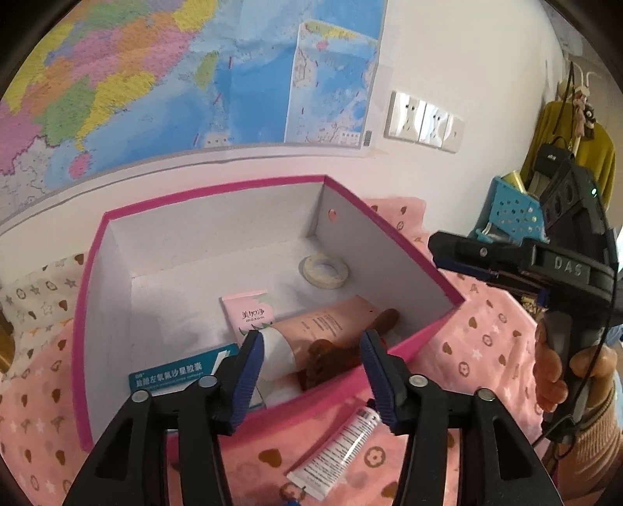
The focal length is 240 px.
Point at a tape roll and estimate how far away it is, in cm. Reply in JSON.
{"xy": [325, 270], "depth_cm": 31.3}
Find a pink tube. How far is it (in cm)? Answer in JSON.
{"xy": [331, 323], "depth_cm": 21.3}
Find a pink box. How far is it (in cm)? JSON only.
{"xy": [389, 249], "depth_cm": 23.9}
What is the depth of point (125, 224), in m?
0.20
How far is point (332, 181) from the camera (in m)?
0.29
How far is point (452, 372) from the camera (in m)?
0.22
